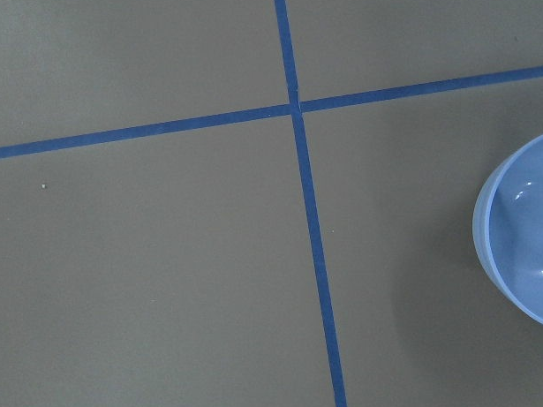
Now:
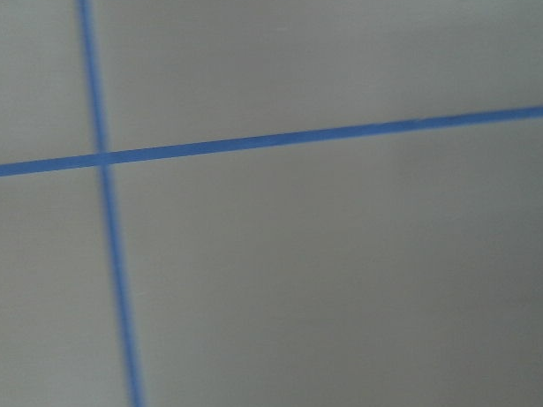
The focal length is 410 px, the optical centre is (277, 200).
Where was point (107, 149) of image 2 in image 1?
[297, 100]
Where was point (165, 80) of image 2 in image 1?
[346, 33]
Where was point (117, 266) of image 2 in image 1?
[311, 206]
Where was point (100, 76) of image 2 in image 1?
[285, 31]
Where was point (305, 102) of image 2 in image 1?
[478, 48]
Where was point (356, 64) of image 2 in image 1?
[523, 11]
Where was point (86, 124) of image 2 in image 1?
[274, 77]
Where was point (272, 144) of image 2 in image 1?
[449, 88]
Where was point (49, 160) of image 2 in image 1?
[242, 111]
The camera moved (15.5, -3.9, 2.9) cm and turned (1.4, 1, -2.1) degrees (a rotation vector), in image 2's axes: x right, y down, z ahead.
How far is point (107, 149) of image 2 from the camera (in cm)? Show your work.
Match in image 1: (297, 100)
Lens distortion: small
Without the rotation = (297, 100) rotated by (-1.4, -1, 2.1) degrees = (293, 111)
Disparity in x = 293 - 107 = 186 px
Pixels from centre = 293 - 277 = 16 px
Depth = (focal length × move right - pixels from centre × move ahead) / disparity = (410 × 15.5 - 16 × 2.9) / 186 = (6355 - 46.4) / 186 = 6308.6 / 186 = 33.9 cm
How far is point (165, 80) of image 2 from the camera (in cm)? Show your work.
Match in image 1: (346, 33)
Lens distortion: small
Without the rotation = (346, 33) rotated by (-1.4, -1, 2.1) degrees = (344, 47)
Disparity in x = 344 - 165 = 179 px
Pixels from centre = 344 - 277 = 67 px
Depth = (focal length × move right - pixels from centre × move ahead) / disparity = (410 × 15.5 - 67 × 2.9) / 179 = (6355 - 194.3) / 179 = 6160.7 / 179 = 34.4 cm
